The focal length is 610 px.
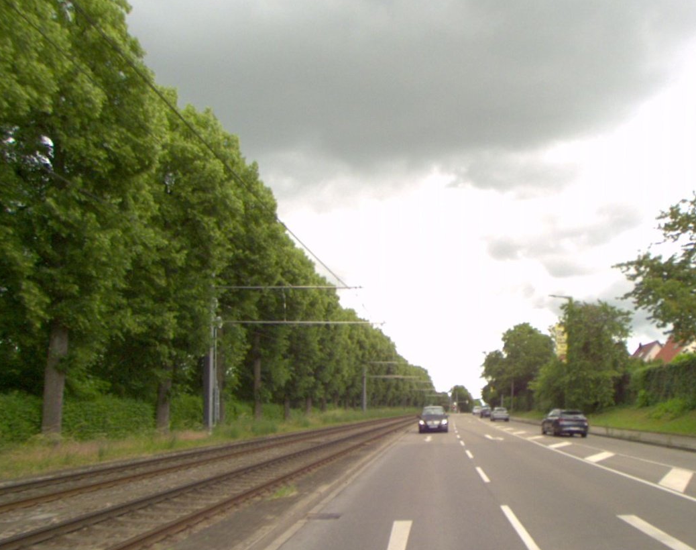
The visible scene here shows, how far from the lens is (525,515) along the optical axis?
324 inches

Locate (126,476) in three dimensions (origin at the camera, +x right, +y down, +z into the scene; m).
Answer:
(-5.84, 5.39, 16.42)

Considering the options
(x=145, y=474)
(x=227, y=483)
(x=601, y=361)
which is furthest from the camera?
(x=601, y=361)

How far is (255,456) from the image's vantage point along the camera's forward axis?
21997mm

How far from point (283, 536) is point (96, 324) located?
15368mm

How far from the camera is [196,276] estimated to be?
1083 inches

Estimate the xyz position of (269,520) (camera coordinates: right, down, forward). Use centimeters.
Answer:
(-109, 341, 825)

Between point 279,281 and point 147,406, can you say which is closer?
point 147,406

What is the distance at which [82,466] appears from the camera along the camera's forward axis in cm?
1713

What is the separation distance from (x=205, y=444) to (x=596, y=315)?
33.4m

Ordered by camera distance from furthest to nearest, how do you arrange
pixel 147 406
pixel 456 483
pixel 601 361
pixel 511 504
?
pixel 601 361 > pixel 147 406 > pixel 456 483 > pixel 511 504

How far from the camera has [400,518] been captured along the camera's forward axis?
339 inches

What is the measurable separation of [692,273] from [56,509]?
953 inches

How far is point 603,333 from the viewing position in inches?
1828

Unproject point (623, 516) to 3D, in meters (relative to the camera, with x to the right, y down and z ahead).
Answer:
(3.95, 3.40, 7.84)

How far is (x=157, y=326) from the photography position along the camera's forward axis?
25.6 m

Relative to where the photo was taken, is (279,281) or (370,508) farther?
(279,281)

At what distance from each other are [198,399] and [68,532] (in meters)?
24.3

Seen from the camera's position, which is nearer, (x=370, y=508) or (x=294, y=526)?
(x=294, y=526)

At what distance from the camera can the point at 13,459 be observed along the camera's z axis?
16.7m

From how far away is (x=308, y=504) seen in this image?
9.49m

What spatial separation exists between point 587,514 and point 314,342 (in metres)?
42.7

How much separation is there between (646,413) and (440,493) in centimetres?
3248
